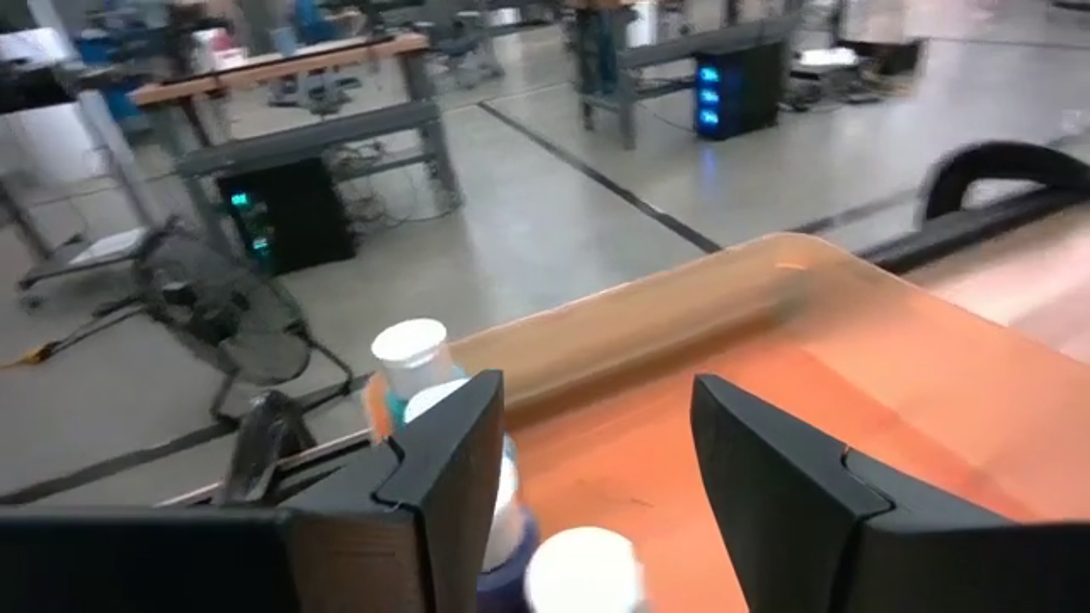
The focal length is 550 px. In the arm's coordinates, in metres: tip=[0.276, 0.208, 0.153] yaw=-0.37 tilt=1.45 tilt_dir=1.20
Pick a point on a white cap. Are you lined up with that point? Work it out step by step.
White cap: at (585, 572)
Spot straight below the gripper: (603, 559)
Offset right in the picture ≈ -0.004 m
Offset up in the picture ≈ -0.003 m
Picture right, in the arm's axes = (cos(yaw), sin(yaw)) = (cos(-0.37), sin(-0.37)) = (0.932, -0.362)
Picture up, in the arm's axes = (-sin(yaw), cos(yaw)) = (0.362, 0.932)
Move = offset right × picture right + offset up × picture up = -0.004 × (0.932, -0.362) + (-0.003) × (0.362, 0.932) = (-0.005, -0.001) m
Target = tip + move = (0.276, 0.208) + (-0.005, -0.001) = (0.271, 0.207) m
Distance to move = √((-0.005)² + (-0.001)²) = 0.005 m
Lined up (within 0.02 m)? 0.005 < 0.02, so yes
